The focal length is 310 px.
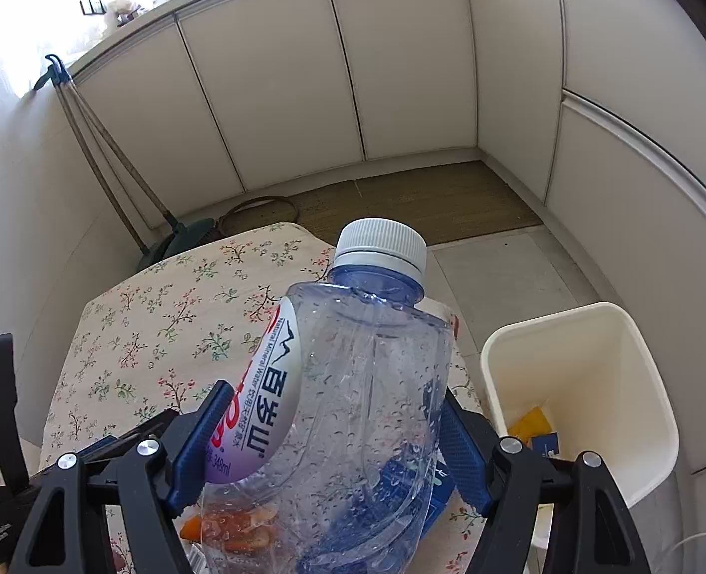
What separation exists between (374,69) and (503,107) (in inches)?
15.25

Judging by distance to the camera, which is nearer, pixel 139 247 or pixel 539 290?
pixel 539 290

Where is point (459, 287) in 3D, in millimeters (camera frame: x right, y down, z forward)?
(242, 0, 674)

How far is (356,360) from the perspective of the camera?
0.08m

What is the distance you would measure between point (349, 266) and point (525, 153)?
33.71 inches

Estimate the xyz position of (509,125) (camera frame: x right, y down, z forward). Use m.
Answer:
(0.458, -0.470, 0.718)

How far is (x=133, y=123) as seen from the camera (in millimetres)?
660

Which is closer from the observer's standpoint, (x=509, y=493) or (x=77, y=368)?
(x=509, y=493)

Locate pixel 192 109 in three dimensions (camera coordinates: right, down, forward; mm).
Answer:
(-453, -529, 700)

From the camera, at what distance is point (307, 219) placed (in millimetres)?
931

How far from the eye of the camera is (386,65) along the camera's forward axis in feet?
2.37

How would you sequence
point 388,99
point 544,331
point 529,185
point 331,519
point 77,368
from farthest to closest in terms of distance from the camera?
1. point 388,99
2. point 529,185
3. point 77,368
4. point 544,331
5. point 331,519

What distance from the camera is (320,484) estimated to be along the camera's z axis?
0.242 ft

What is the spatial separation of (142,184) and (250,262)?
0.52 m

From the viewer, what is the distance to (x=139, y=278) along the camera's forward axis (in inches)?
16.84

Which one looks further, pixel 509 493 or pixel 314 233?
pixel 314 233

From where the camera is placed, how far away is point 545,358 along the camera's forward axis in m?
0.32

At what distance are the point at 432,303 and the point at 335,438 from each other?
0.28m

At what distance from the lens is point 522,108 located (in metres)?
0.63

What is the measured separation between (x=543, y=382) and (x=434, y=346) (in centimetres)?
41.2

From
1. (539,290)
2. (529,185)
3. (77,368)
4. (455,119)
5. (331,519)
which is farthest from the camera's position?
(455,119)

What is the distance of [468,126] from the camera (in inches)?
35.43

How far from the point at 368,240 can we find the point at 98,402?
17.35 inches
